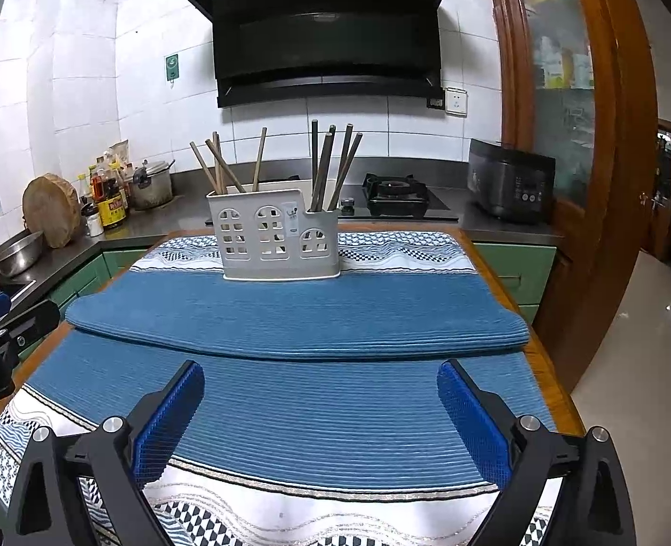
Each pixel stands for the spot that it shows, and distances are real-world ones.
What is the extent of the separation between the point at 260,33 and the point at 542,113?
3.659 ft

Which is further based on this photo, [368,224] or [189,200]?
[189,200]

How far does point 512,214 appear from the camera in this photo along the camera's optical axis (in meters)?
0.769

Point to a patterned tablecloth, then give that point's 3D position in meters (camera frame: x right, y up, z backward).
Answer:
[271, 529], at (-0.043, -0.186, -0.149)

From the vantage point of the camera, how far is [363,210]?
2.828ft

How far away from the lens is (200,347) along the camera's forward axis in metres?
0.318

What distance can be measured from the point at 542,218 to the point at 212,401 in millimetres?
984

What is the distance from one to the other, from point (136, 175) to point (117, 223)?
0.204m

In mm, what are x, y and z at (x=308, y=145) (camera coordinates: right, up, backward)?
(-108, 532, -1141)

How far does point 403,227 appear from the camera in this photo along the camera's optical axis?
0.698 m

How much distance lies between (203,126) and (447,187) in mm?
1096

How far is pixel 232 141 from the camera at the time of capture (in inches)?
44.75

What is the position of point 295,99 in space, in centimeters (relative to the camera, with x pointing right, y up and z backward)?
(-15.4, 71.0, -104.8)

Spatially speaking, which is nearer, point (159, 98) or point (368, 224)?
point (368, 224)

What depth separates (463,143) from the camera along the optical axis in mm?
1093

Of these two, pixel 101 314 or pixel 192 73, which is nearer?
pixel 101 314

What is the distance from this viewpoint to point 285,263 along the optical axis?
0.442 meters

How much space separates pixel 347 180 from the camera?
1178 millimetres
